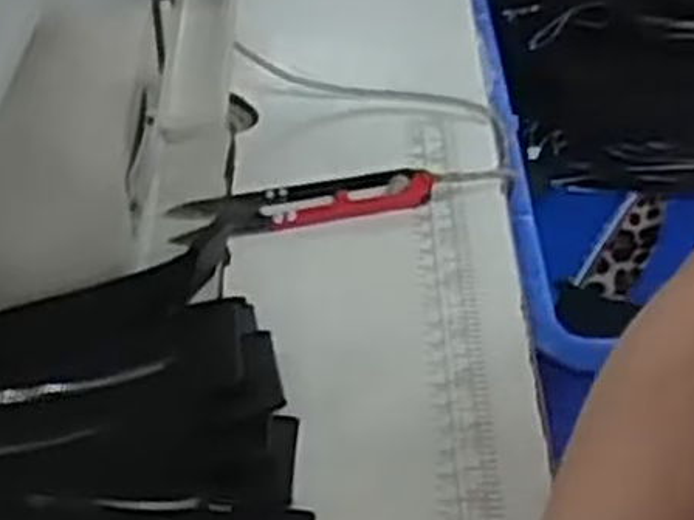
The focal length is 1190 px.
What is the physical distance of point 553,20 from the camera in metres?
0.78

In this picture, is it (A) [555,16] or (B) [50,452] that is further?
(A) [555,16]

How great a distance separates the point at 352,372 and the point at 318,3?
0.29 m

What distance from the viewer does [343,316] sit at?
43.6 cm

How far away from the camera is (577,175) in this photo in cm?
86.1

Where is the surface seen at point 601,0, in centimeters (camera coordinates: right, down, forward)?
(16.6, -16.9, 76.6)

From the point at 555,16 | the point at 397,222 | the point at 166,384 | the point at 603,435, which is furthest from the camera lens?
the point at 555,16

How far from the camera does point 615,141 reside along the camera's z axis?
84.3cm

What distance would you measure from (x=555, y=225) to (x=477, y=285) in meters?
0.43

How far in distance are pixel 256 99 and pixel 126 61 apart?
5.7 centimetres

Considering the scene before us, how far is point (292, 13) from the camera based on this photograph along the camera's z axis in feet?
2.12

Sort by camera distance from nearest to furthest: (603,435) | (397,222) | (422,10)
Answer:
(603,435)
(397,222)
(422,10)

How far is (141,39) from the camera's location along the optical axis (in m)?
0.52

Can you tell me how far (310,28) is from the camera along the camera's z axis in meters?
0.65

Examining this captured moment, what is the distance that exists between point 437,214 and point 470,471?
0.414 ft

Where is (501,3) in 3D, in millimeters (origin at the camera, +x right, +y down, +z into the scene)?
(102, -170, 787)

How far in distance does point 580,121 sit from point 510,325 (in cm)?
42.5

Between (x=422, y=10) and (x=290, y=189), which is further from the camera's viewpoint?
(x=422, y=10)

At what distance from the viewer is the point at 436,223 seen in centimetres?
47.5

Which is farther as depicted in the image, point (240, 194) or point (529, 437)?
point (240, 194)

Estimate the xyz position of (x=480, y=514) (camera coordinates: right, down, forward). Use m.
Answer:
(0.043, 0.081, 0.376)

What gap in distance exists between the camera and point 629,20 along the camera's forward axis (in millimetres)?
777

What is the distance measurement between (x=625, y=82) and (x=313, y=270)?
429mm
